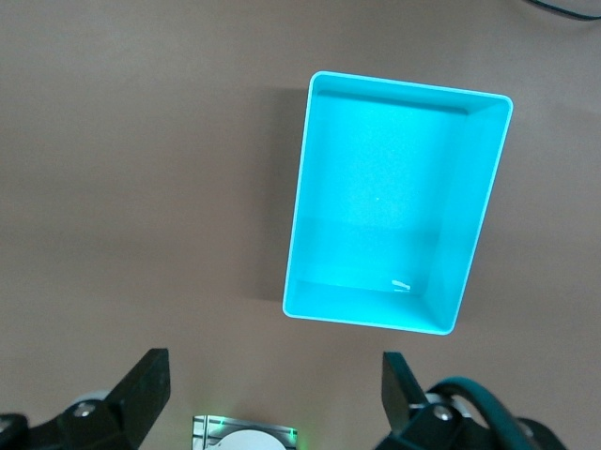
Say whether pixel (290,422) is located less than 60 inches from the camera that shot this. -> Yes.
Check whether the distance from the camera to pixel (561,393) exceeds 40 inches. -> No.
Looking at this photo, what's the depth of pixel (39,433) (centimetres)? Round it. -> ~10 centimetres.
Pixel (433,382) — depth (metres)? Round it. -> ~0.65 metres.
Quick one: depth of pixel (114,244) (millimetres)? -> ~590 millimetres.
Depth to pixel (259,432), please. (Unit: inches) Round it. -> ~26 inches.
